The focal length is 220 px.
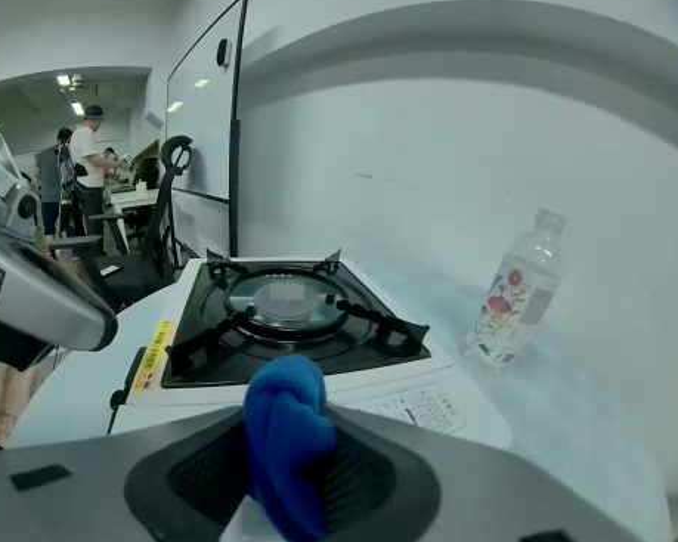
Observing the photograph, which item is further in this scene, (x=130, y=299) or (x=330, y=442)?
(x=130, y=299)

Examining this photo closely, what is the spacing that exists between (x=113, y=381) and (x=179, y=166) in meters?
1.199

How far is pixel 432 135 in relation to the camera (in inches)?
24.56

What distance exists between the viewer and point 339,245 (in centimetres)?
92.9

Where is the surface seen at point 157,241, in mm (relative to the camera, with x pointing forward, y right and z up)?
(853, -861, 166)

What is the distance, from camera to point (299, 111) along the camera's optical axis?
2.948 feet

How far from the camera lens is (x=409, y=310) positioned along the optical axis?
43.9 cm

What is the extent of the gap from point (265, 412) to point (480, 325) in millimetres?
329

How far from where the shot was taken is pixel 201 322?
167mm

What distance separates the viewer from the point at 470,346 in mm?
316

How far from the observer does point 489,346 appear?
0.284m

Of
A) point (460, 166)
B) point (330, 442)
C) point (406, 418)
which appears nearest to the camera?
point (330, 442)

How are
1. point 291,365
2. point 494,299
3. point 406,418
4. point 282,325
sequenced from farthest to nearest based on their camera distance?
point 494,299 > point 282,325 > point 406,418 > point 291,365

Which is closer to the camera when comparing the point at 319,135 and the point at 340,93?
the point at 340,93

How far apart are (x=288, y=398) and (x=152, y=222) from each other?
1090 mm

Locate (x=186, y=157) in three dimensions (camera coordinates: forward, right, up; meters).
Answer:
(0.936, -0.758, 0.623)

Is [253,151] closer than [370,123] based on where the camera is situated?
No

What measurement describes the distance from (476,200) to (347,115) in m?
0.536

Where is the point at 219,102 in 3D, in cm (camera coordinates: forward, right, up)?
(72.7, -45.1, 71.6)

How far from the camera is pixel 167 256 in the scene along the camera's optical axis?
3.205 ft

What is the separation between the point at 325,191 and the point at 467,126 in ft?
1.816

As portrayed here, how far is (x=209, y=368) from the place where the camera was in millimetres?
127

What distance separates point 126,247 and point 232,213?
3.191ft
